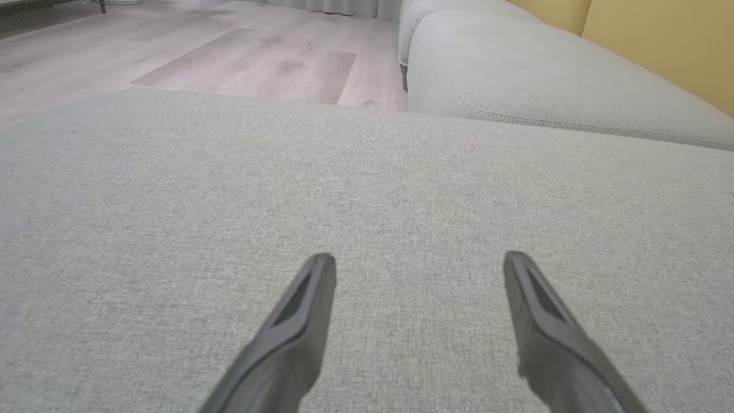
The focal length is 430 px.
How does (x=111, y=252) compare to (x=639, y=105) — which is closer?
(x=111, y=252)

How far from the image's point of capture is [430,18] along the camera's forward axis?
144.3 centimetres

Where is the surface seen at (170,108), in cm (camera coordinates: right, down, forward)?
(-18.0, -9.0, 42.4)

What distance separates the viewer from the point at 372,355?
0.604 ft

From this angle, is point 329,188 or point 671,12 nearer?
point 329,188

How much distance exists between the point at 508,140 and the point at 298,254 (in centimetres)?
25.1

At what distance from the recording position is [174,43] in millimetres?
2164

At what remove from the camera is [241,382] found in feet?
0.228

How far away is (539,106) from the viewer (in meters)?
0.643

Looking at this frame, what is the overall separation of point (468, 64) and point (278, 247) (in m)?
0.688

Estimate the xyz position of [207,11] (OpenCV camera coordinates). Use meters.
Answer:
(-1.039, -1.278, 3.018)

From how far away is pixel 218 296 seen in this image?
0.683 feet

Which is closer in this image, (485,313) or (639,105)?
(485,313)

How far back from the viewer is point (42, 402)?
0.543 feet

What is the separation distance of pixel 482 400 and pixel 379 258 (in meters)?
0.092

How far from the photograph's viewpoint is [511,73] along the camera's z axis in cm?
73.5

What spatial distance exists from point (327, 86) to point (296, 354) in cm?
180.3

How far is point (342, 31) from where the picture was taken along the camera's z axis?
9.548ft

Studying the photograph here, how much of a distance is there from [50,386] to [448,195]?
226 millimetres

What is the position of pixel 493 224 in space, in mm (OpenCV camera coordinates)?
(79, 11, 264)

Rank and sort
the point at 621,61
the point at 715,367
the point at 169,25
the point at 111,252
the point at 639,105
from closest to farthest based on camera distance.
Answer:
the point at 715,367, the point at 111,252, the point at 639,105, the point at 621,61, the point at 169,25

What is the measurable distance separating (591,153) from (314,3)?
3565 mm

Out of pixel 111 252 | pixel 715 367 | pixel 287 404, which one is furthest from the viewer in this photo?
pixel 111 252
